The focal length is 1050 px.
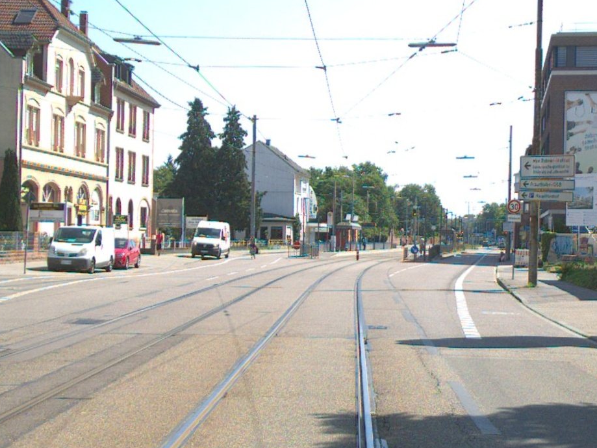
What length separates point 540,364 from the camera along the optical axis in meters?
13.0

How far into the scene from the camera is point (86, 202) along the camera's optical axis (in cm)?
6946

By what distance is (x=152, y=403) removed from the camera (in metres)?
9.61

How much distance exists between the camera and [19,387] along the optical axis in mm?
10540

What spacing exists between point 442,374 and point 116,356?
164 inches

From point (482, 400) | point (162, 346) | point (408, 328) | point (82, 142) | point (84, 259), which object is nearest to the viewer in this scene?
point (482, 400)

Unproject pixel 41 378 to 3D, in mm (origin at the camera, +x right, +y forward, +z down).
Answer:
(-2647, 11117, 1518)

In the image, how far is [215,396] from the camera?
1006cm

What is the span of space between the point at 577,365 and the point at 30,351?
23.0ft

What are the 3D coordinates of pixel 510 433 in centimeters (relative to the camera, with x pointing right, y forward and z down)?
(170, 828, 160)

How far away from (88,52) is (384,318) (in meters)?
52.7

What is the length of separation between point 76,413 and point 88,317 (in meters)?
10.9

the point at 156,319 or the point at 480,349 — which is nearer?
the point at 480,349

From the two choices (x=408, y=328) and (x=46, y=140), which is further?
(x=46, y=140)

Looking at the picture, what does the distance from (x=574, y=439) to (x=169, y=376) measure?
16.6 ft

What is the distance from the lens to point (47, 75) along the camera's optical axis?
62.5 meters

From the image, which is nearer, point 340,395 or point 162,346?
point 340,395

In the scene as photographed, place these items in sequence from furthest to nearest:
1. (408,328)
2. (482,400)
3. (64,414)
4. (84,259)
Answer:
(84,259)
(408,328)
(482,400)
(64,414)

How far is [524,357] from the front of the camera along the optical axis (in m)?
13.9

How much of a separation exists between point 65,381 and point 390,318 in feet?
33.4

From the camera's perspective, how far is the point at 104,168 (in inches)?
2880

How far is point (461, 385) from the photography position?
428 inches

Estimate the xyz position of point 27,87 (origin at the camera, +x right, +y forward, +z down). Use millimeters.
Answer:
(-14784, 59405, -7118)
